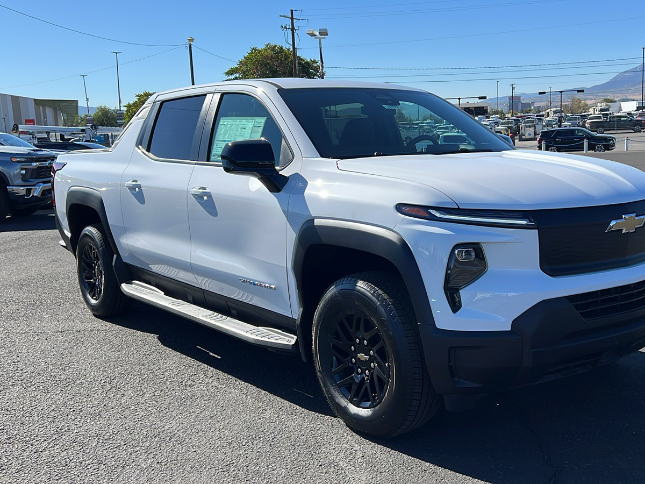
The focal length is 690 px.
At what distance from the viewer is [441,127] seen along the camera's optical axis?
14.8 ft

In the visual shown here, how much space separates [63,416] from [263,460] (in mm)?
1364

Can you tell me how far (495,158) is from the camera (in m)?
3.84

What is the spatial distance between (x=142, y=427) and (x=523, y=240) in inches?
90.7

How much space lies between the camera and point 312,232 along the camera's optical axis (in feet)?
11.7

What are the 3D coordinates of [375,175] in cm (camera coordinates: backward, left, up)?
(-343, -27, 33)

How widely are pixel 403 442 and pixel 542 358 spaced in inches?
36.6

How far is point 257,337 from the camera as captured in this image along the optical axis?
13.0 ft

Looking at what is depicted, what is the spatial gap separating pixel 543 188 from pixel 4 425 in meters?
3.19

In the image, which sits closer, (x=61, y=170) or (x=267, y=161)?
(x=267, y=161)

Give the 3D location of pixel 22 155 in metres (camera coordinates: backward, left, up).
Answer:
(-13.09, 5.56, 1.61)

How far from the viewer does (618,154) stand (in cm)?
2939

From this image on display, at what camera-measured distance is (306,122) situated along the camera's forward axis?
4064mm

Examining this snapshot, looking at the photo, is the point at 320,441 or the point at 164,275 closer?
the point at 320,441

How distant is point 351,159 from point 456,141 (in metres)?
0.97

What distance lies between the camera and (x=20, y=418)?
4.04 metres

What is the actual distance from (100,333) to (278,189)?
2.63 metres

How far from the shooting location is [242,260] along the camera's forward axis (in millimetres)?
4154

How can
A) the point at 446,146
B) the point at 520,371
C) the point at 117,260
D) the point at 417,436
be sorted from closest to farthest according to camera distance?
the point at 520,371
the point at 417,436
the point at 446,146
the point at 117,260

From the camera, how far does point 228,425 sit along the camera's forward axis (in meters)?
3.81

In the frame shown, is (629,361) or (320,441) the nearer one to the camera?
(320,441)

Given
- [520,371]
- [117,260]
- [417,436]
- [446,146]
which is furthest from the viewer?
[117,260]

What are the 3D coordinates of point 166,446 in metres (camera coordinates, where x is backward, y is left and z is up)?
(-3.59, 0.80, -1.05)
